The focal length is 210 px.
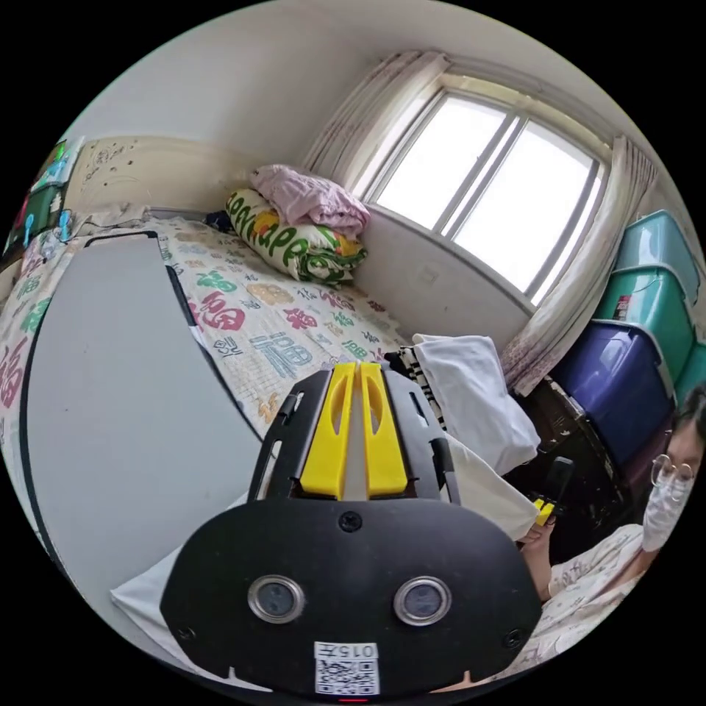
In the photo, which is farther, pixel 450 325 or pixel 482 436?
pixel 450 325

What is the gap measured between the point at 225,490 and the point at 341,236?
1.476 meters

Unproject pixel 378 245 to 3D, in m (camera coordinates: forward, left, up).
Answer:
(1.418, -0.179, 0.864)

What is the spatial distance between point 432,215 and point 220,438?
190.2 centimetres

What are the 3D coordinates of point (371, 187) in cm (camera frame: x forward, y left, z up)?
(149.4, -15.0, 158.2)

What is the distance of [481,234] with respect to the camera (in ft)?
3.922

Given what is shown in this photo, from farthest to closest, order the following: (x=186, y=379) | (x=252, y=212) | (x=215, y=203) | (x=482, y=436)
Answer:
(x=215, y=203)
(x=252, y=212)
(x=482, y=436)
(x=186, y=379)

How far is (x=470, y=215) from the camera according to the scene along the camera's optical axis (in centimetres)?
119.2

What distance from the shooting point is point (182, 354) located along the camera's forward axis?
0.411 m

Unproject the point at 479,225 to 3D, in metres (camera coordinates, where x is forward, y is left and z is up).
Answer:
(1.177, -0.933, 1.006)

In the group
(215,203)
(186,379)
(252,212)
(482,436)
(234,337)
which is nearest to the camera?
(186,379)

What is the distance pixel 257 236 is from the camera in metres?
1.117

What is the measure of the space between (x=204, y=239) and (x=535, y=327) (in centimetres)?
212.9

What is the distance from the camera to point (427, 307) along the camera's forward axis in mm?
1376

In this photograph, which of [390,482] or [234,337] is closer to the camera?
[390,482]

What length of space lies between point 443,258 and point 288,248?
3.238ft

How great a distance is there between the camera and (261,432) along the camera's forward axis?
0.408m

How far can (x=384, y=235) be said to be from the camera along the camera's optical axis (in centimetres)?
136.7

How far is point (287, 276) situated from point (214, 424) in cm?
105.8

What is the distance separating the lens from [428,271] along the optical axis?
1.299 m

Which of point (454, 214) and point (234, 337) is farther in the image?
point (454, 214)

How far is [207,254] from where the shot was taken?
0.897 metres

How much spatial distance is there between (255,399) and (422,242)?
4.584 ft
